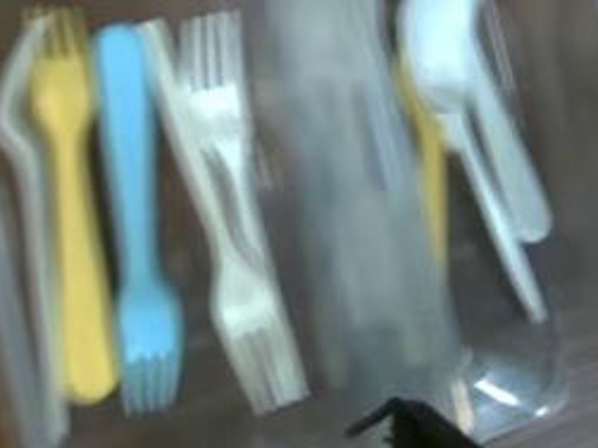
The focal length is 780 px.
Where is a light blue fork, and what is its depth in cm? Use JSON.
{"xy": [148, 308], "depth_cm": 31.1}
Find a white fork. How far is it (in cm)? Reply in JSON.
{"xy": [248, 303], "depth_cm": 33.5}
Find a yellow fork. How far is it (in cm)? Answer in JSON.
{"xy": [63, 98], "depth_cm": 30.9}
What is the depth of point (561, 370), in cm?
37.3
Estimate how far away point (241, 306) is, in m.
0.334
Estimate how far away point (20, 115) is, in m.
0.311
